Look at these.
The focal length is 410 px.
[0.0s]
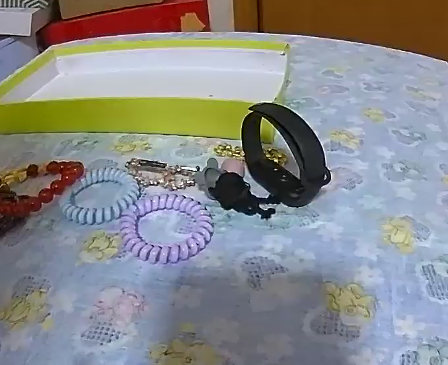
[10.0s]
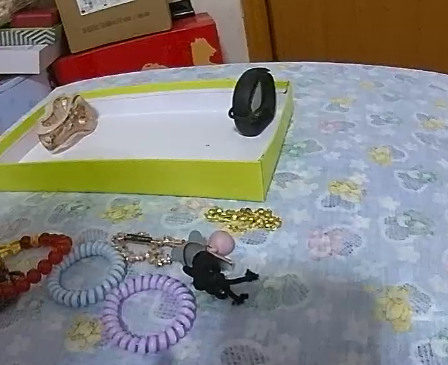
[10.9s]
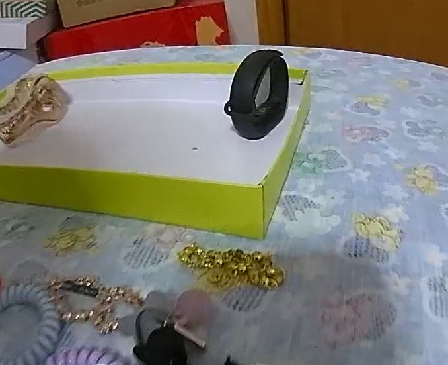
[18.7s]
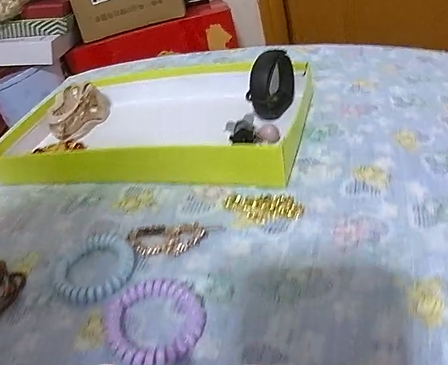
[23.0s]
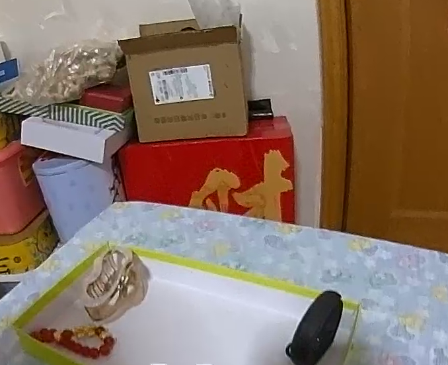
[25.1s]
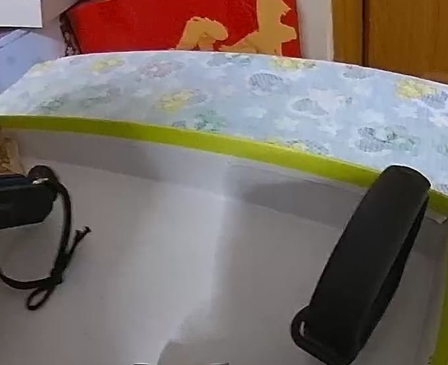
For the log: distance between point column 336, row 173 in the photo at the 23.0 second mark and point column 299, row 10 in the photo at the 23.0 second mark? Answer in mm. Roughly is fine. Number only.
435
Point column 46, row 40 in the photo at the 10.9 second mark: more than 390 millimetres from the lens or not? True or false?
True
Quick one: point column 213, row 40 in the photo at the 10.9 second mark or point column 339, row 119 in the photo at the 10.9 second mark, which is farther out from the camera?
point column 213, row 40 in the photo at the 10.9 second mark
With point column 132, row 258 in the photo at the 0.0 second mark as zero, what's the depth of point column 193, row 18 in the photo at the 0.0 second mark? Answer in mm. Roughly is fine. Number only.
722
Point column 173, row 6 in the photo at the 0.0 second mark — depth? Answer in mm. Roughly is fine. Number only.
902
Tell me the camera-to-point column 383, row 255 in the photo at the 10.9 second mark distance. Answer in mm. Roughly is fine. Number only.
185
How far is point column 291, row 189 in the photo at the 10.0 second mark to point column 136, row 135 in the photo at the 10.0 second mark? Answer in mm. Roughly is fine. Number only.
176
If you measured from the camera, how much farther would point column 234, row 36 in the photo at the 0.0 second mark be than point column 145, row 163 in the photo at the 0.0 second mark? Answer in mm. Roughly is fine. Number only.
266
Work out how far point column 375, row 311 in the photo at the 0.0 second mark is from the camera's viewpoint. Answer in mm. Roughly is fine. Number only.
179
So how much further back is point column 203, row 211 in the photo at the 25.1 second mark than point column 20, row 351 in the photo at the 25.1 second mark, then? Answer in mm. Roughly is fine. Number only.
43
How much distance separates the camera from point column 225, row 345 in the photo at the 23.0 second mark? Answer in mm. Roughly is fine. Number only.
326
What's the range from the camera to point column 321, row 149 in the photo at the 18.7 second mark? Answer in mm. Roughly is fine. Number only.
299
